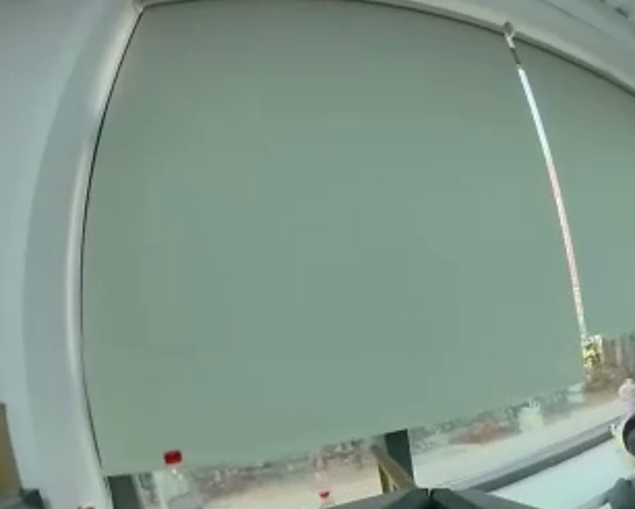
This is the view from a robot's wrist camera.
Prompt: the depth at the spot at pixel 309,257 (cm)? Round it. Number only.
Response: 101

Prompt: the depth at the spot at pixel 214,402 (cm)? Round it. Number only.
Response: 88

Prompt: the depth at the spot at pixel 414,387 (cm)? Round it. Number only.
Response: 89

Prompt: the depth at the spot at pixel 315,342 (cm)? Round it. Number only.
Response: 93

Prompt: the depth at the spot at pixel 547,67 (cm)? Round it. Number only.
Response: 146

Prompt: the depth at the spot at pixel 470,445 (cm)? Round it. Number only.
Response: 100

